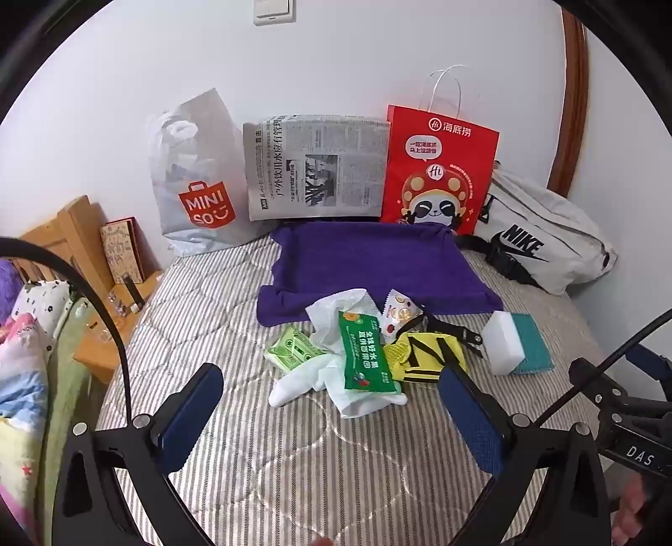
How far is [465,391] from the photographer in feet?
0.277

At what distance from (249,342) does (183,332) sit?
0.111 meters

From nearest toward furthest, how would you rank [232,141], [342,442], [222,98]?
[342,442], [232,141], [222,98]

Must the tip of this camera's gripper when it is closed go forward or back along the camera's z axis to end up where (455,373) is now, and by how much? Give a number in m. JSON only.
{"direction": "back", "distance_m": 0.035}

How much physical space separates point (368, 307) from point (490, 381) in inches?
8.01

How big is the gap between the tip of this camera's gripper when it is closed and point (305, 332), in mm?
224

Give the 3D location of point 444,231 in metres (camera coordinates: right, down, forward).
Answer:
(0.234, -0.125, 0.492)

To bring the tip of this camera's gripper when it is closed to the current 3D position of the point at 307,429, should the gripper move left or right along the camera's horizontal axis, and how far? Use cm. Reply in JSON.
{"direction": "left", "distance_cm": 2.7}

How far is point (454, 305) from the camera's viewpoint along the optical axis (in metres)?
0.368

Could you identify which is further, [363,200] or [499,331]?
[363,200]

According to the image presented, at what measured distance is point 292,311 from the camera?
1.158 ft

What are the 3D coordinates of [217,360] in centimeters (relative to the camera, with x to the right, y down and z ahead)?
(-15.2, 9.0, 30.9)

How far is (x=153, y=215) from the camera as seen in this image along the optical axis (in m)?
0.593

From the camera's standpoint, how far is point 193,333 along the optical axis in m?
0.339

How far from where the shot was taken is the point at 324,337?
31.0 centimetres

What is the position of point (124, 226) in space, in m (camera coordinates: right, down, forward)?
(-0.625, -0.196, 0.570)

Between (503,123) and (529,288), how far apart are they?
0.411 m

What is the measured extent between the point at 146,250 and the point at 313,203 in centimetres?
58.9

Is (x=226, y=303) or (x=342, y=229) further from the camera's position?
(x=342, y=229)

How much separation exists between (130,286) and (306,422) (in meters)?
0.610

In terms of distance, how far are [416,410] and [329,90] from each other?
1.871ft

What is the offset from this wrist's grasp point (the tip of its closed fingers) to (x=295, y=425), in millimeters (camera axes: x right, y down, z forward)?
(-39, 111, 122)

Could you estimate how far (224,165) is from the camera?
1.152 ft

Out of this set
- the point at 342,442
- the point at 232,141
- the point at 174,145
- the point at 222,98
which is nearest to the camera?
the point at 342,442

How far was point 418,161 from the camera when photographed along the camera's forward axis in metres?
0.433

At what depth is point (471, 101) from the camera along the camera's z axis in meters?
0.404

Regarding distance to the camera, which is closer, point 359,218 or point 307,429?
point 307,429
